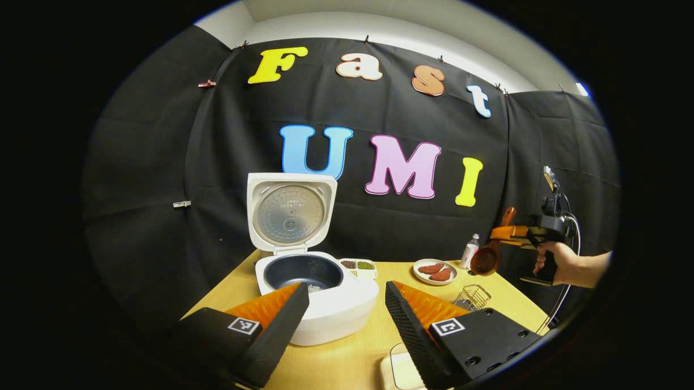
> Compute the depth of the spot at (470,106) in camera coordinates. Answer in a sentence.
Along the camera's viewing axis, the spot at (470,106) is 72.9 cm out.
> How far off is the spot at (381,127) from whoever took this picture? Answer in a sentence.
The distance from the camera to the spot at (381,127) is 75.3 cm.
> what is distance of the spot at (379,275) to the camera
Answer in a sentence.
The range from the camera to the spot at (379,275) is 64.7 cm.
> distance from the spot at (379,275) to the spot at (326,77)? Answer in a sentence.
The real-world distance between the spot at (379,275) and the spot at (326,77) is approximately 102.5 cm.
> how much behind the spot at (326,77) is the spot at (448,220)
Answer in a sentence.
Seen from the camera, the spot at (448,220) lies further off than the spot at (326,77) by about 12.8 cm.
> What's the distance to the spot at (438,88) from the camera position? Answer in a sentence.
The depth of the spot at (438,88) is 71.2 cm.
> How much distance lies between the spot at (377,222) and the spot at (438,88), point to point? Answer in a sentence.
The real-world distance between the spot at (377,222) and the spot at (438,88) is approximately 87.0 cm.
